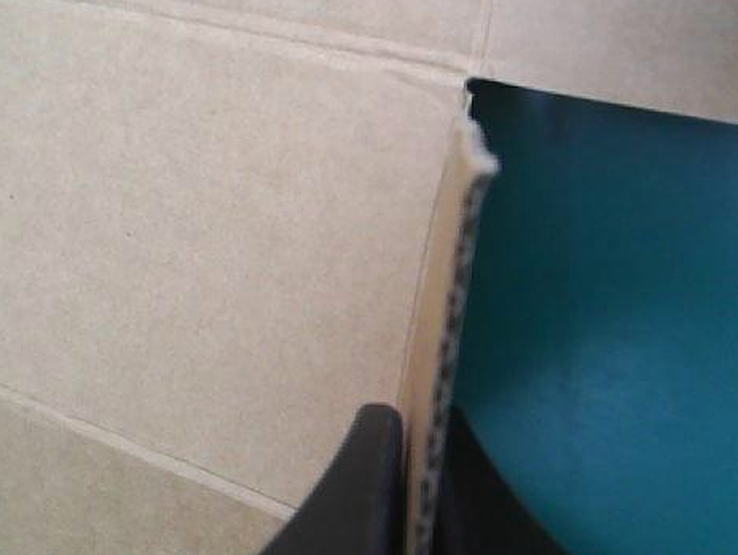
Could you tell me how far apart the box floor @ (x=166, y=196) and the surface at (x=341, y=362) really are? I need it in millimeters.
~64 millimeters
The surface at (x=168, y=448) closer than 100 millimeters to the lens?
No
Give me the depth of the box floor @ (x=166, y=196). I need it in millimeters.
Its depth is about 211 millimeters.
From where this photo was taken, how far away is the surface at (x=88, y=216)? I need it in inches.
Around 8.7 inches.
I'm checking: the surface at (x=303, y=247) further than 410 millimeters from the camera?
No
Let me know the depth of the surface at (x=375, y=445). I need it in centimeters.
It's roughly 10.4 centimeters from the lens.
